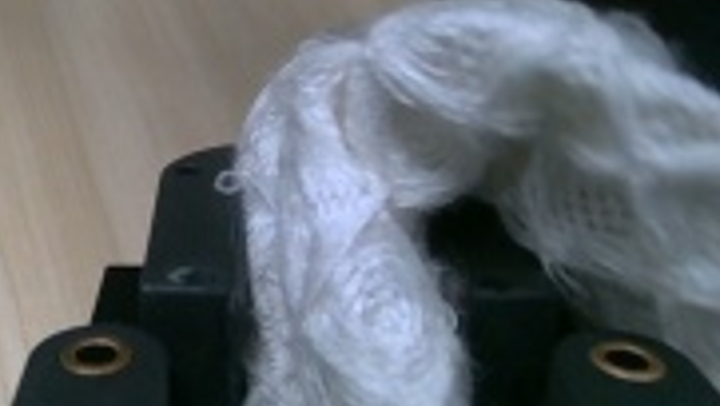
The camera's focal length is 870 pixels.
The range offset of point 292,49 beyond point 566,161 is 126 mm.
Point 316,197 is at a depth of 84 mm.
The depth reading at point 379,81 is 84 mm.
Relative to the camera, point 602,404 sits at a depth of 69 mm.
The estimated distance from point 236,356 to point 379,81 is 29 mm.
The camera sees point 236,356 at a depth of 79 mm.
